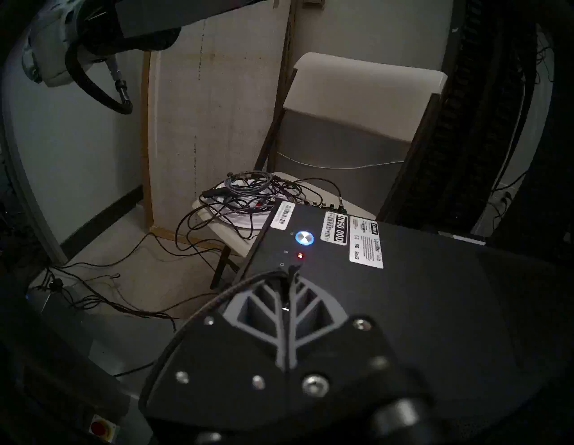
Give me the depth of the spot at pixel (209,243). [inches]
~41.7 inches
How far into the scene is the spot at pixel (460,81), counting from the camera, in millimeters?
~614 millimeters
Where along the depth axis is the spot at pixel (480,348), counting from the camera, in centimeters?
~12.4 centimeters
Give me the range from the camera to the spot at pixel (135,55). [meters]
~0.934 meters
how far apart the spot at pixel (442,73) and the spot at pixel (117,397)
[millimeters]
~1163 millimeters
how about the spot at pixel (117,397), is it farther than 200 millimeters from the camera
Yes
